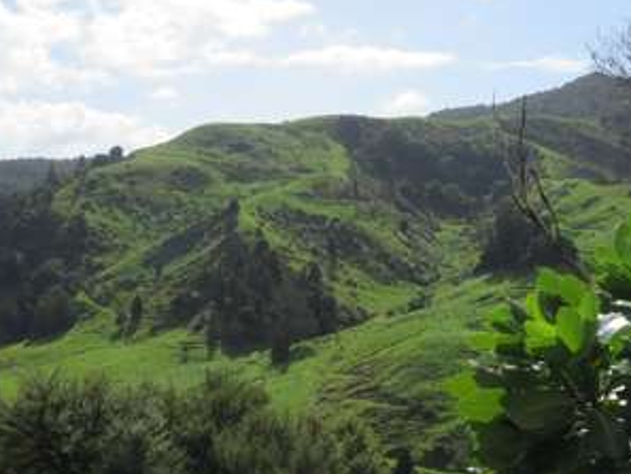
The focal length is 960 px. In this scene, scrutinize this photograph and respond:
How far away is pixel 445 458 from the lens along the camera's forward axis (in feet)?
189

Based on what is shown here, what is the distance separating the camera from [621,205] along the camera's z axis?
8139cm

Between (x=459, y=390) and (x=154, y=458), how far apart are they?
11.1 meters

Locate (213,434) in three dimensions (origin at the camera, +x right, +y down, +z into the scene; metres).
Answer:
(-1.56, 3.02, 14.55)

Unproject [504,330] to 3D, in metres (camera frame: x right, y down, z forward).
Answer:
(0.40, 0.20, 2.07)

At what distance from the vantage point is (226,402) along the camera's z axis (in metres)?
15.7

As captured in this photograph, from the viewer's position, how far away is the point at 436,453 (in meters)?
58.1

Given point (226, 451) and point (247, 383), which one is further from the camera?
point (247, 383)

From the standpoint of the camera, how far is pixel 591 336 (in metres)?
1.87

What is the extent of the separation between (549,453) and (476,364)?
23 centimetres

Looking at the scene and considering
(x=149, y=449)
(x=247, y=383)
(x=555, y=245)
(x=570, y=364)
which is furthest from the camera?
(x=247, y=383)

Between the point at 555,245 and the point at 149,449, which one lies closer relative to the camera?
the point at 555,245

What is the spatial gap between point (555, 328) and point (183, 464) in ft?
39.6

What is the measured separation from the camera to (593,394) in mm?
1949

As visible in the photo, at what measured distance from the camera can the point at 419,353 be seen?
7252cm

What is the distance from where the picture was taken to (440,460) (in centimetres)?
5731

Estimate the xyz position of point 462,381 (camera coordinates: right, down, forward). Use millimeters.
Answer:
(330, 329, 2202)

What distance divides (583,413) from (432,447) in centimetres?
5877

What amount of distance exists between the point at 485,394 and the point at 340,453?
13.6 m

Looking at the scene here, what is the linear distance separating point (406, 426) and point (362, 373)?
36.3ft

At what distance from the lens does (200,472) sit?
1398 centimetres

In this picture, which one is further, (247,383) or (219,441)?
(247,383)

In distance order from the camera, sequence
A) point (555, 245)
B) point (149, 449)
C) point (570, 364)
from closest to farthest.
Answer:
point (570, 364) → point (555, 245) → point (149, 449)
